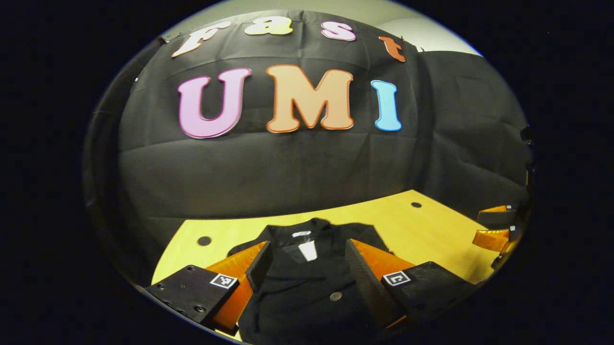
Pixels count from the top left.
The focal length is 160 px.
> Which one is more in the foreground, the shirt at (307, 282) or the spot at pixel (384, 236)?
the shirt at (307, 282)
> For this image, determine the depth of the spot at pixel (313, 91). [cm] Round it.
about 46 centimeters
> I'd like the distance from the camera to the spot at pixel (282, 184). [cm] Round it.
about 55 centimeters
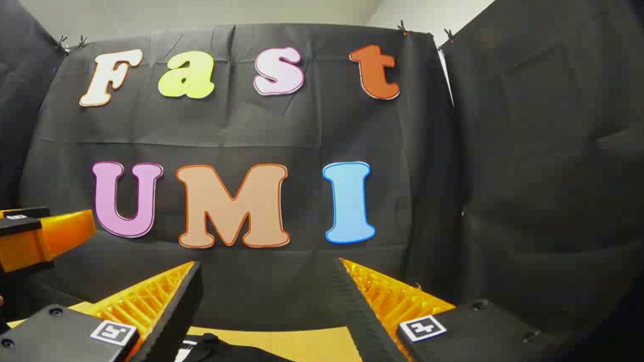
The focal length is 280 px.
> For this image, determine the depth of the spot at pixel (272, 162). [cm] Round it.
about 90 centimeters
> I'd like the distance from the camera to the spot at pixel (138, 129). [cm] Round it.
about 86 centimeters
